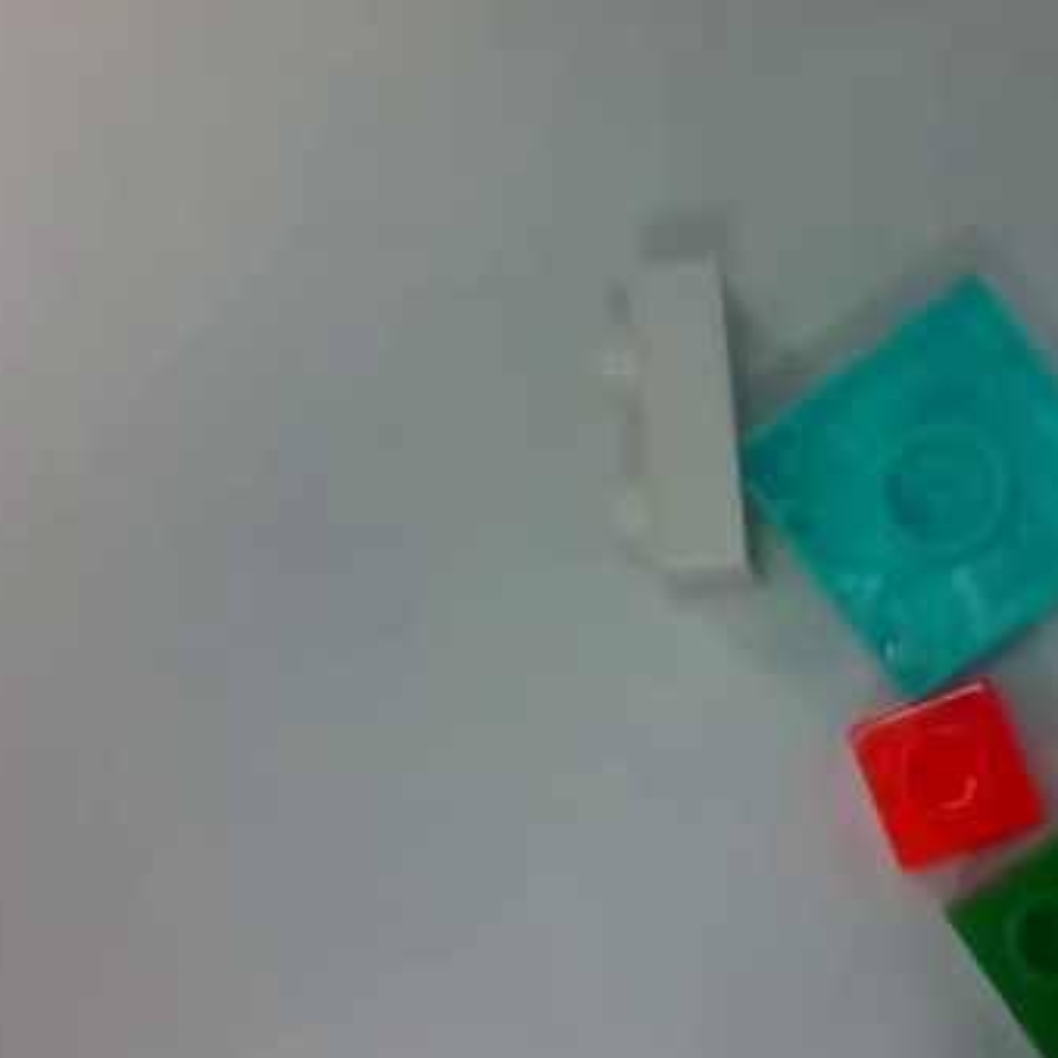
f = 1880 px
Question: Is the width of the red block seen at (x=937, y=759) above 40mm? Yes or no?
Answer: no

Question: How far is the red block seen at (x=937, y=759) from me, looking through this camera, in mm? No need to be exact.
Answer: ~189mm

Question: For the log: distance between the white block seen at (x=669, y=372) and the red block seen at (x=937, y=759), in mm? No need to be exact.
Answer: ~48mm

